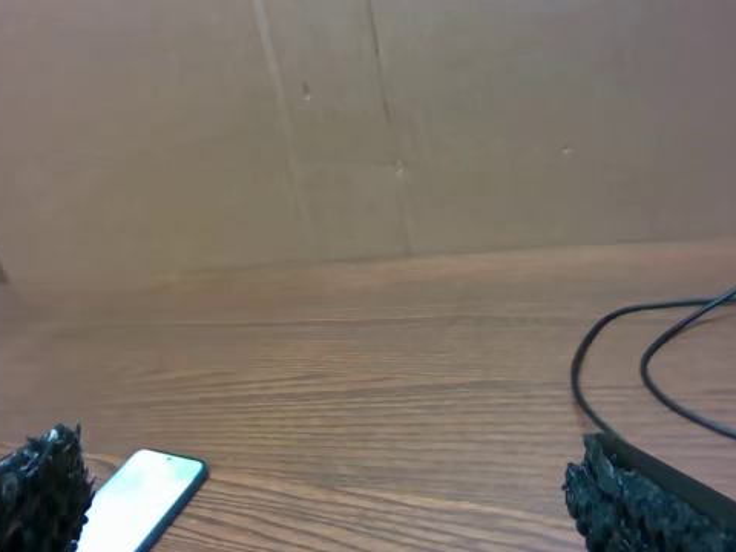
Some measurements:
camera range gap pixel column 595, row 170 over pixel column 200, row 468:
19.8cm
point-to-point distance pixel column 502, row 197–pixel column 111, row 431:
48.7cm
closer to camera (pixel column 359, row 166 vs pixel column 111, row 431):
pixel column 111, row 431
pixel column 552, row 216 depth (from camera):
59.6cm
